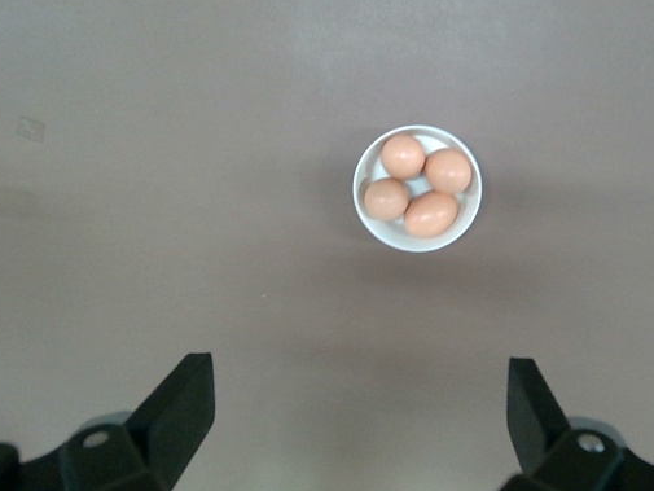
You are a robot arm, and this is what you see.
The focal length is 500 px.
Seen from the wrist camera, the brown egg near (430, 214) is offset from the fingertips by 4.4 centimetres to the right.
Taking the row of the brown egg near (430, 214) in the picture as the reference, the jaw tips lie below it.
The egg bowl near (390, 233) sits 31.9 centimetres from the gripper's fingertips.
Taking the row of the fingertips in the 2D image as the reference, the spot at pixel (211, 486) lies below it.
